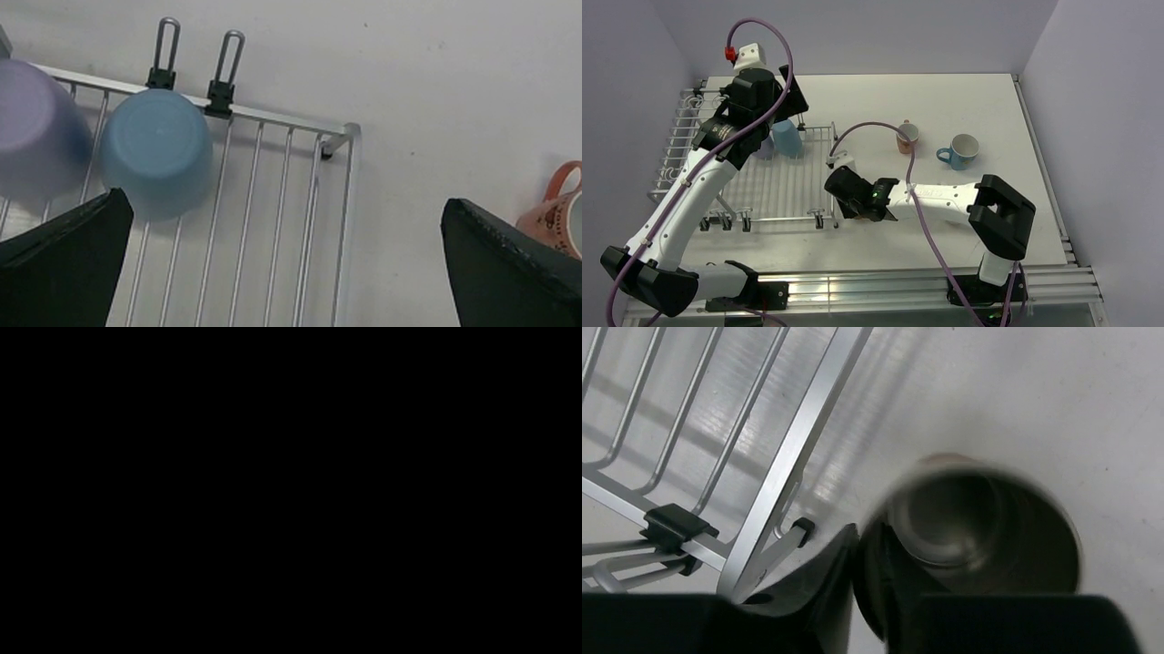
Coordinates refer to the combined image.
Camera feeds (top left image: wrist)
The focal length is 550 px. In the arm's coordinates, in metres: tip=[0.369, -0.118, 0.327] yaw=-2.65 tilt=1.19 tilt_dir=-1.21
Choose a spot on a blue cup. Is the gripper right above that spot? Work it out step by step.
Blue cup: pixel (157, 152)
Going straight down, the gripper lands at: (182, 271)
Error right in the image ≈ -0.031 m
Error up in the image ≈ 0.055 m
Image right, in the arm's axes = (cos(yaw), sin(yaw)) = (cos(-2.65), sin(-2.65)) = (-0.882, -0.472)
Image up, in the arm's axes = (-sin(yaw), cos(yaw)) = (0.472, -0.882)
Move = error right * image right + error up * image up = -0.031 * (-0.882, -0.472) + 0.055 * (0.472, -0.882) = (0.053, -0.034) m
Goal = tip + move = (0.369, -0.118) + (0.053, -0.034) = (0.422, -0.152) m
Distance to move = sqrt(0.053^2 + (-0.034)^2) = 0.063 m
Lined up (within 0.02 m)? 0.063 >= 0.02, so no
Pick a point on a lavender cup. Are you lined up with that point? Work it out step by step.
Lavender cup: pixel (16, 124)
Going straight down, the gripper lands at: (182, 271)
Error right in the image ≈ -0.103 m
Error up in the image ≈ 0.063 m
Image right, in the arm's axes = (cos(yaw), sin(yaw)) = (cos(-2.65), sin(-2.65)) = (-0.882, -0.472)
Image up, in the arm's axes = (-sin(yaw), cos(yaw)) = (0.472, -0.882)
Move = error right * image right + error up * image up = -0.103 * (-0.882, -0.472) + 0.063 * (0.472, -0.882) = (0.121, -0.007) m
Goal = tip + move = (0.369, -0.118) + (0.121, -0.007) = (0.490, -0.125) m
Distance to move = sqrt(0.121^2 + (-0.007)^2) = 0.121 m
Lined up (within 0.02 m)? 0.121 >= 0.02, so no
